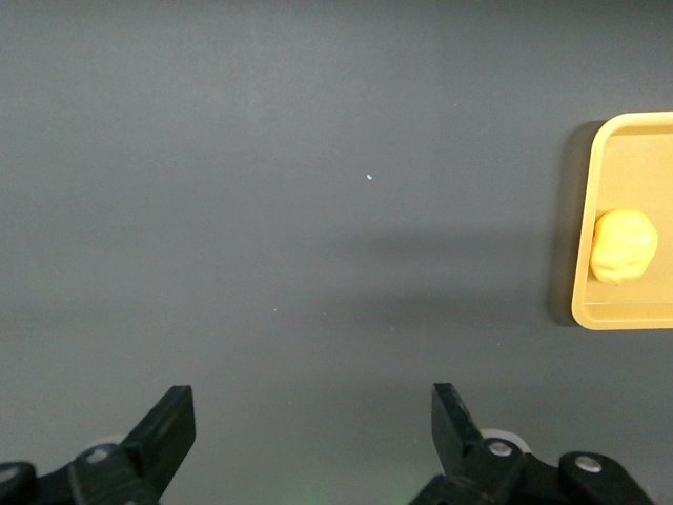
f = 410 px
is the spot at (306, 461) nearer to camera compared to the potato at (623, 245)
no

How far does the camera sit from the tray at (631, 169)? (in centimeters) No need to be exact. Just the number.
49

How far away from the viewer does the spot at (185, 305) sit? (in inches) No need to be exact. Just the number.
22

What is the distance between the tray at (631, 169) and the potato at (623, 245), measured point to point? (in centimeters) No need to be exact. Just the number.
10

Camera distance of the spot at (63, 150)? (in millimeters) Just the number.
497

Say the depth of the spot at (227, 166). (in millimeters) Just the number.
499

